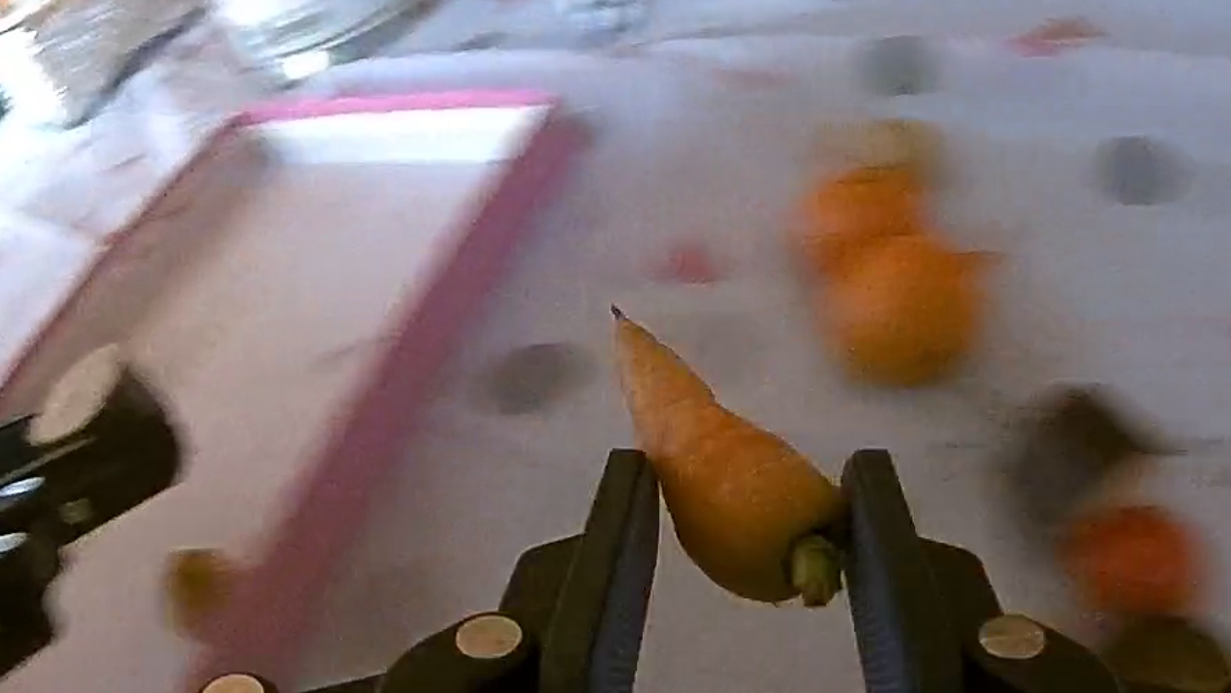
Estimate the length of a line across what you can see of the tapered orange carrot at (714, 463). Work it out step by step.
True span ≈ 1.8 cm
Edges: (670, 518), (749, 420)
Apparent span = √((749 - 670)² + (518 - 420)²) = 126 px
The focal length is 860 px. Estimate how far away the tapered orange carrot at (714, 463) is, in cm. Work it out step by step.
Distance = focal length · true span / apparent span = 860 · 1.8 / 126 = 12.3 cm
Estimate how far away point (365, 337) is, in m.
0.27
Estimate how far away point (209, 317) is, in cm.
29.0
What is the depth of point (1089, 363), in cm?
22.7
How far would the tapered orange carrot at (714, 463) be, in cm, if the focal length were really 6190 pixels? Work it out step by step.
Distance = focal length · true span / apparent span = 6190 · 1.8 / 126 = 88.4 cm
